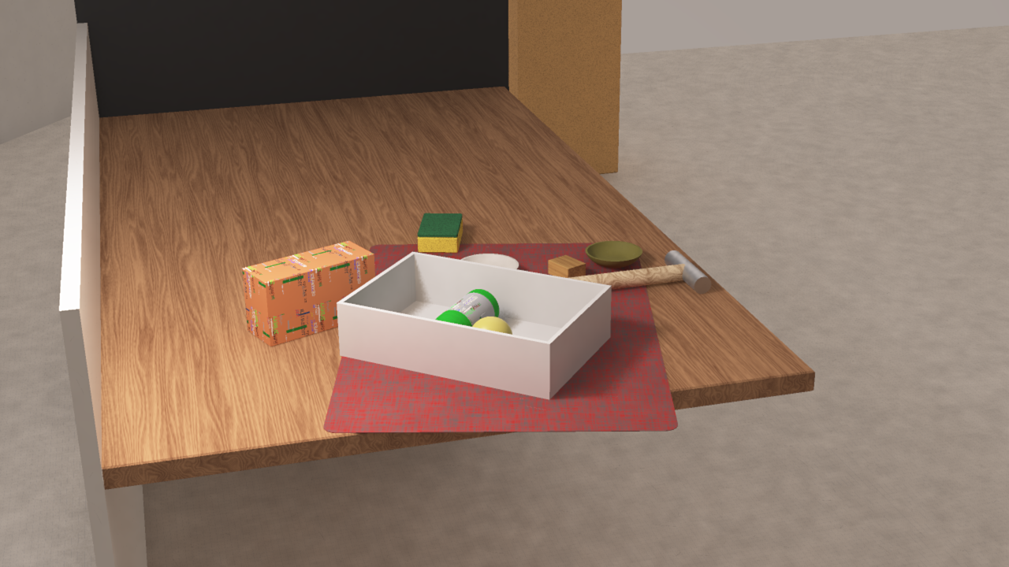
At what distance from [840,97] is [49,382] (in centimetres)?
370.5

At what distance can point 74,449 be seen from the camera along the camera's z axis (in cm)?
315.5

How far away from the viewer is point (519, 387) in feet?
5.59

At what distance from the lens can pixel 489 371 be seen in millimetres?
1717

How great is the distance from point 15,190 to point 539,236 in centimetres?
319.4

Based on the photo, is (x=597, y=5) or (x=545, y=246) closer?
(x=545, y=246)

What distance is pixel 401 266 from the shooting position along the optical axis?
6.287 ft

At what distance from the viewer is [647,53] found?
6694 millimetres

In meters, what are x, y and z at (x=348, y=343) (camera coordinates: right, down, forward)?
(-0.203, 0.078, 1.801)

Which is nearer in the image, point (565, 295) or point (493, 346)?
point (493, 346)

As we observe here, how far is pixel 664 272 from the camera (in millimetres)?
2015

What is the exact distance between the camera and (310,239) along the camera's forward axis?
7.273ft

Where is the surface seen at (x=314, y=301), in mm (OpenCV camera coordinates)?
(-255, 24, 1861)

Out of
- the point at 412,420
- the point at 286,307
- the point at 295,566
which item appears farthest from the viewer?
the point at 295,566

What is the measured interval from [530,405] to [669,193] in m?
3.18

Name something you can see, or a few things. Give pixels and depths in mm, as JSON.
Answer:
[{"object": "sponge", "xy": [440, 233], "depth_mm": 2141}, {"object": "bowl", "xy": [613, 253], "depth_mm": 2128}]

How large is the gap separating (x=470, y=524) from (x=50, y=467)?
3.186 ft

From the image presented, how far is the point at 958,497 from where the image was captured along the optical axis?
9.609 feet
